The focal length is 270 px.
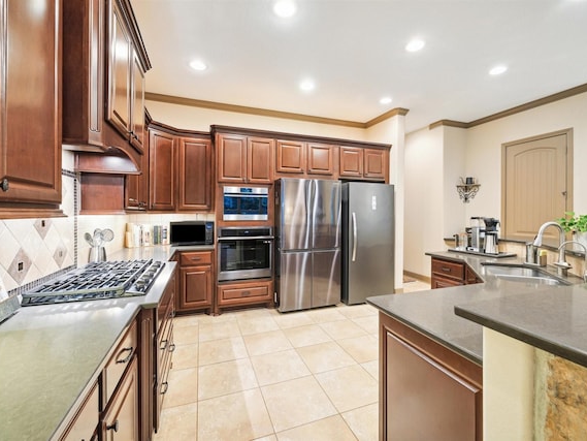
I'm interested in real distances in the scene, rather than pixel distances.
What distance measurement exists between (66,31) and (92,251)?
170 cm

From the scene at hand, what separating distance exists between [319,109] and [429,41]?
1.89 metres

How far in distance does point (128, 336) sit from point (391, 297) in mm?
1284

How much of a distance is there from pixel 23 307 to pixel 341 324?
277 centimetres

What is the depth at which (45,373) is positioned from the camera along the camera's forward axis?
767mm

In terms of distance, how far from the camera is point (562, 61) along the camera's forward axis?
285 cm

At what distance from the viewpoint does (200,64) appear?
294 cm

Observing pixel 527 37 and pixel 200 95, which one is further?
pixel 200 95

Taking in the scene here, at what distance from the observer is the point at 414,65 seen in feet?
9.68

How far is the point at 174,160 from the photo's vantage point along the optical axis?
3473 mm

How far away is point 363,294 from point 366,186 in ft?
5.05

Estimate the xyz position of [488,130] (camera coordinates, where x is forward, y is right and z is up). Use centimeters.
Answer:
(448, 326, 150)

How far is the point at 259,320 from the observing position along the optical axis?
3271 mm

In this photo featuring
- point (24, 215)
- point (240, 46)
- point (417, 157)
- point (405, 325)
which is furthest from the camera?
point (417, 157)

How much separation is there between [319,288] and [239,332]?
47.5 inches

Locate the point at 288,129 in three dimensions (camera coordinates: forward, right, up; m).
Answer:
(4.34, -0.08, 1.47)

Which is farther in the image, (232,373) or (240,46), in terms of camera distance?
(240,46)

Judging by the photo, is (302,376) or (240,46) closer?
(302,376)

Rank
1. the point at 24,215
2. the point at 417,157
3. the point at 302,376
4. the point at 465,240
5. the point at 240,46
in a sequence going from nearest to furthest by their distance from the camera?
the point at 24,215 → the point at 302,376 → the point at 240,46 → the point at 465,240 → the point at 417,157

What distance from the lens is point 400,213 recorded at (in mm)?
4198

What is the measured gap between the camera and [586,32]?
2420 millimetres

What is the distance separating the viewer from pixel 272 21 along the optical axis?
228 centimetres

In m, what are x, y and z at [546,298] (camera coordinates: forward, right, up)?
(0.78, 0.74, -0.23)
